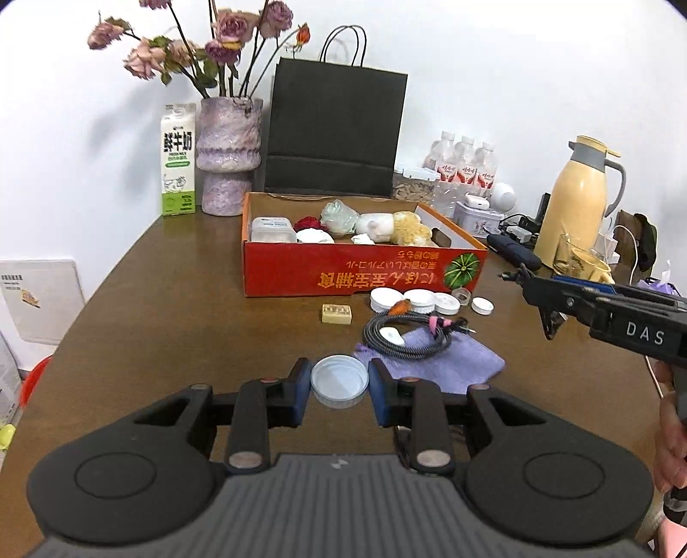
depth of the brown table at [150, 301] = 334 mm
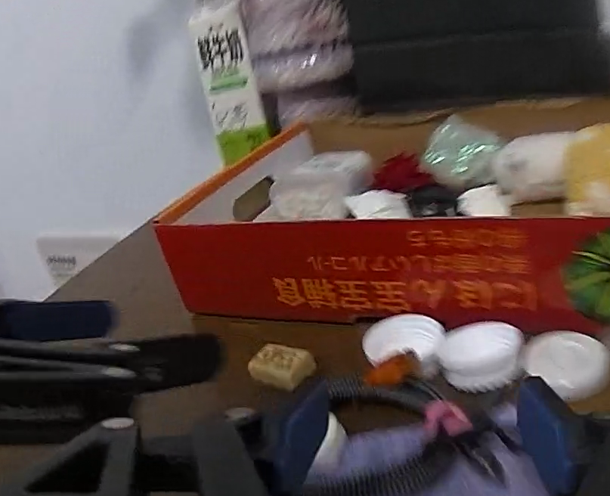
depth of pixel [350, 312] = 326 mm
